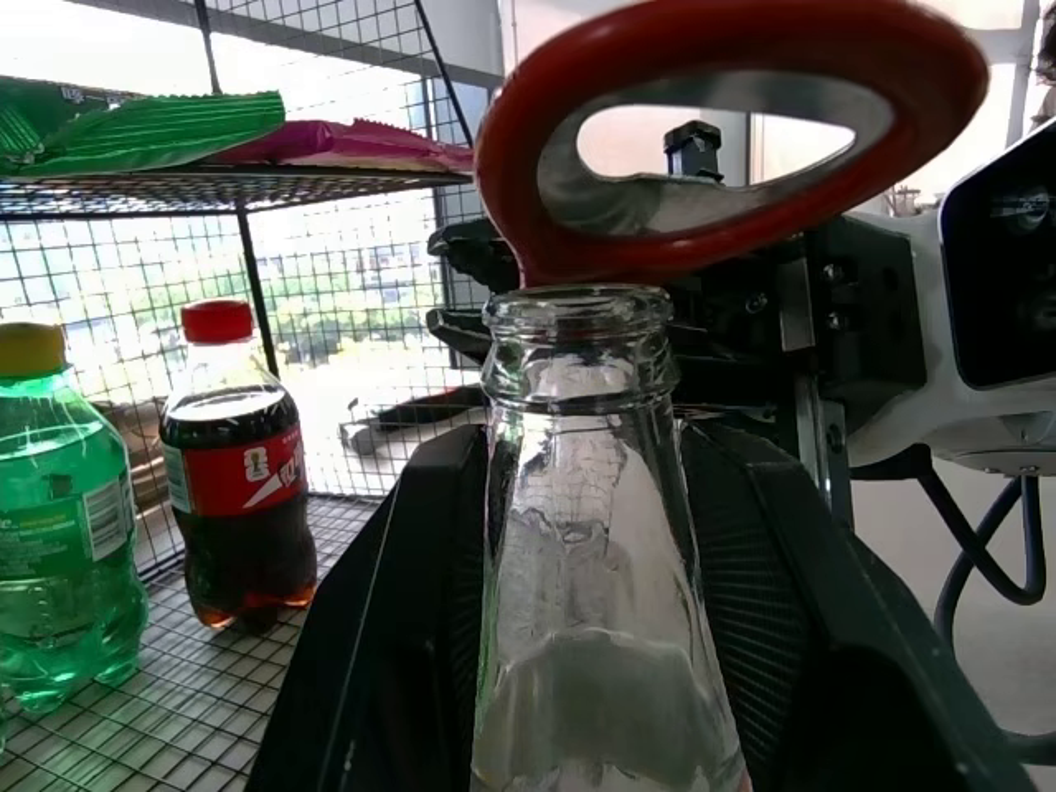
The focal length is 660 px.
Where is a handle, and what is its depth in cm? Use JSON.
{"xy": [885, 70], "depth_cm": 5.9}
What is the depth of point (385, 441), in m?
0.57
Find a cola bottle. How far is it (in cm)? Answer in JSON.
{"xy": [233, 446], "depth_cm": 28.9}
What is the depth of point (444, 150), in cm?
29.9
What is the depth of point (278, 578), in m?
0.32
